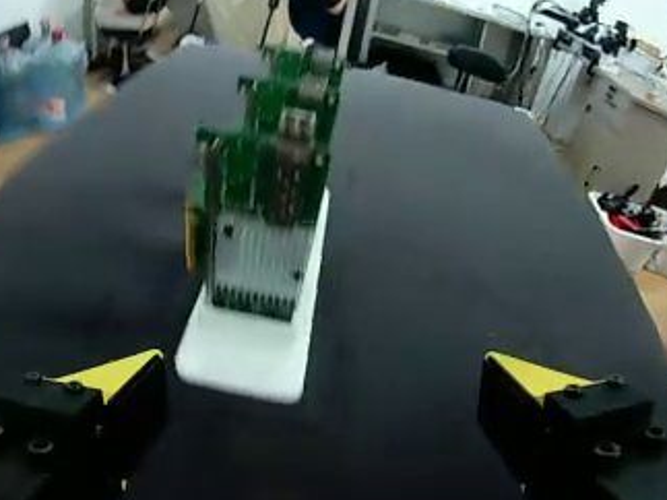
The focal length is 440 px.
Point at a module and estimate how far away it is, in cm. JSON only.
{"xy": [263, 174], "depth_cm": 19.9}
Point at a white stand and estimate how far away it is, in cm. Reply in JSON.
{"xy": [240, 354], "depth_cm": 26.3}
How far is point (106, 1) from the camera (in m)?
1.940
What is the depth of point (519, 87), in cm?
259.8
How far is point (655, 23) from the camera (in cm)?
238.4
